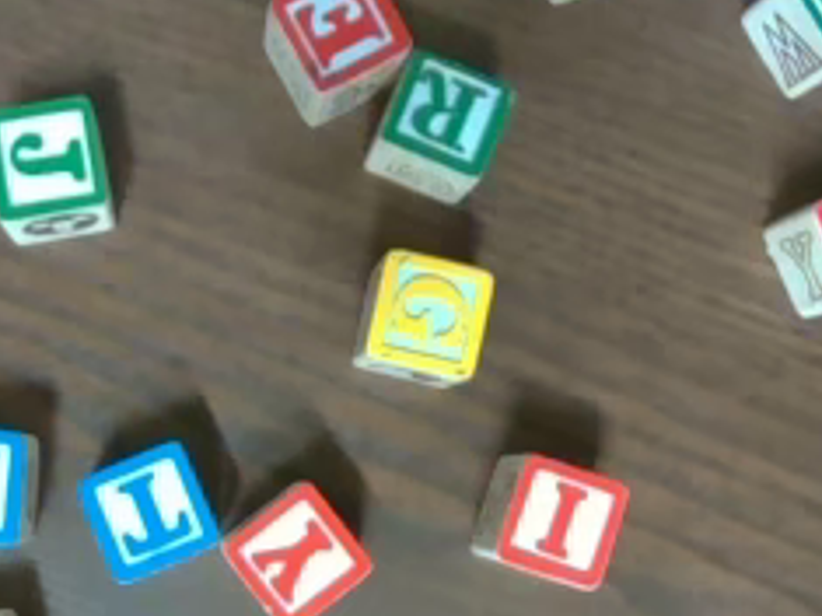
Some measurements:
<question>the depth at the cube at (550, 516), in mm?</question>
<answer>308 mm</answer>
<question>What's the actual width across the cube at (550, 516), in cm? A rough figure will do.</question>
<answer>4 cm</answer>
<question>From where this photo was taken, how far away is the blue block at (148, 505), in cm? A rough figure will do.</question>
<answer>30 cm</answer>
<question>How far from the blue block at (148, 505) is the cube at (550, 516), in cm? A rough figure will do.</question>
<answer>11 cm</answer>
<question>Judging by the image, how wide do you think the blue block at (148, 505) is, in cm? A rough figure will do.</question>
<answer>3 cm</answer>
